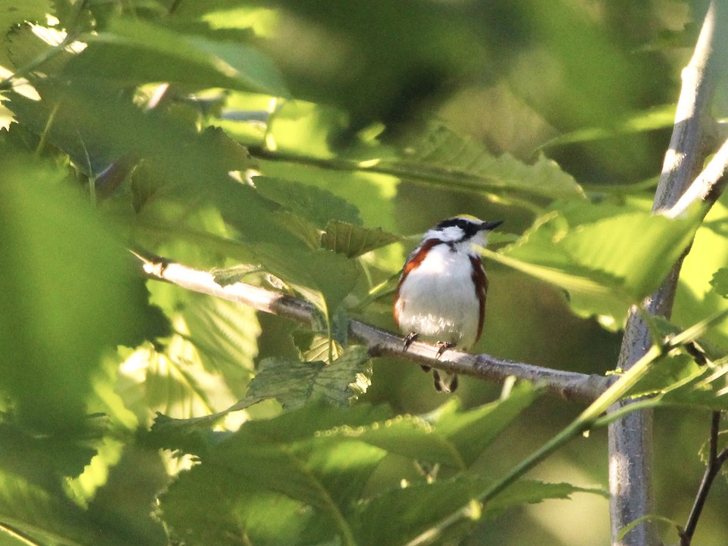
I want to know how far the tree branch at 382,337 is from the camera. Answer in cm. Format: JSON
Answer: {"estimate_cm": 79.8}
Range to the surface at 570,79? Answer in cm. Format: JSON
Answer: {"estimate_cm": 38.6}
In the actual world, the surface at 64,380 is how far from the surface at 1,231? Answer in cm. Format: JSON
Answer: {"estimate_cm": 4.3}
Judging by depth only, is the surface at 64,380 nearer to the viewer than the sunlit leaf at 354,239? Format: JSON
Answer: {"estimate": true}
